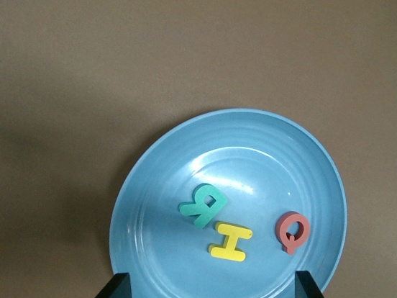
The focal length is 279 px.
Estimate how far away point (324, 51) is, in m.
0.249
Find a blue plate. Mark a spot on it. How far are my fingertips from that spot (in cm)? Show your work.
Where the fingertips would meet: pixel (213, 275), depth ≈ 16.4 cm
Blue plate: pixel (166, 289), depth ≈ 22.4 cm
Ahead = object depth − fingertip depth = 22.4 − 16.4 = 6.0 cm
Right of the fingertips ≈ -4.2 cm
Down from the fingertips ≈ 3.3 cm
Distance = √(ahead² + right² + down²) = √(6.0² + (-4.2)² + 3.3²) = 8.0 cm
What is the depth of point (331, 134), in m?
0.262
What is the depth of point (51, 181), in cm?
19.9
